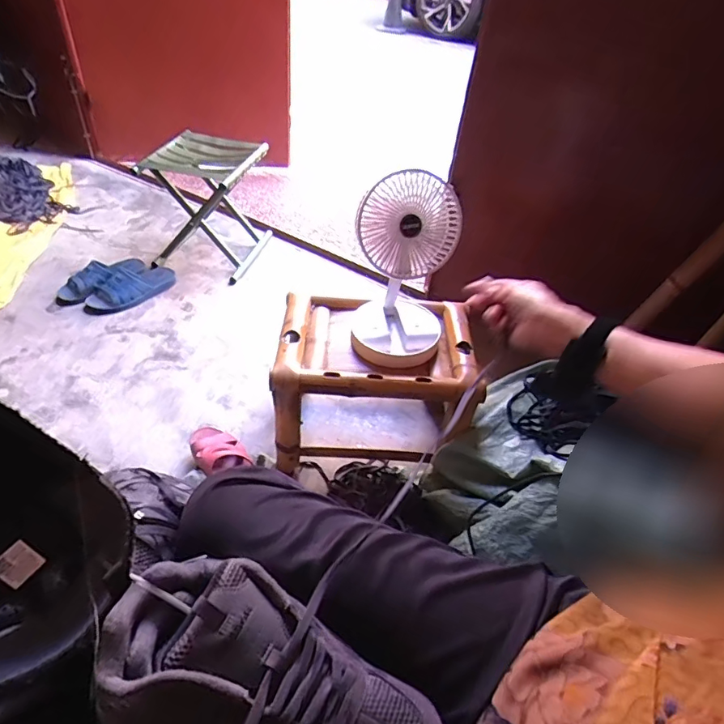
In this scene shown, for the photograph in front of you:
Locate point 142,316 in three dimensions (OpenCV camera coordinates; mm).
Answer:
(-586, -122, 1291)

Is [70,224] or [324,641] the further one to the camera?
[70,224]

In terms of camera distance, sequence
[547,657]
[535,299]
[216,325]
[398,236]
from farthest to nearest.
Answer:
[216,325], [398,236], [535,299], [547,657]

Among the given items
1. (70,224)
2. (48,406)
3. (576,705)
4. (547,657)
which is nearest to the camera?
(576,705)

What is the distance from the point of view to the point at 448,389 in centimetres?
82.7

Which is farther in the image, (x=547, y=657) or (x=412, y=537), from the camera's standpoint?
(x=412, y=537)

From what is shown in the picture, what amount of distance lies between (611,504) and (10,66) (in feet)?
7.632

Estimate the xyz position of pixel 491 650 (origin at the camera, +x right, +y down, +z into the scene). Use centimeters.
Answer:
(9.8, 21.9, 37.0)

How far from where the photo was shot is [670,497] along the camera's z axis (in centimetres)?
66.9

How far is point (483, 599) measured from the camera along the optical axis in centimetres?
38.4

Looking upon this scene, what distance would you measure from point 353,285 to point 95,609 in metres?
1.312

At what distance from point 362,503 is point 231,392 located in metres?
0.443

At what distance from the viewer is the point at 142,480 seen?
486mm

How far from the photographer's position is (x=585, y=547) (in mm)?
721

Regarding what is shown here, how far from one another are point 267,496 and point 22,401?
0.922m

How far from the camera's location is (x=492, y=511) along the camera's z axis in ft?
2.566

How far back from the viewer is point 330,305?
0.977 m

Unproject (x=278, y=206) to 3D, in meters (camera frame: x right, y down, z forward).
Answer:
(-0.320, -0.592, 1.867)

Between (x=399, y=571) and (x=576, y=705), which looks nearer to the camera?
(x=576, y=705)

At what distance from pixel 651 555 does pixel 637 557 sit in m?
0.017

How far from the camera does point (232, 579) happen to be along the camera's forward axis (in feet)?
1.076

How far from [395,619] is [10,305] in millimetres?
1345

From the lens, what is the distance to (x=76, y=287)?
1.308 metres
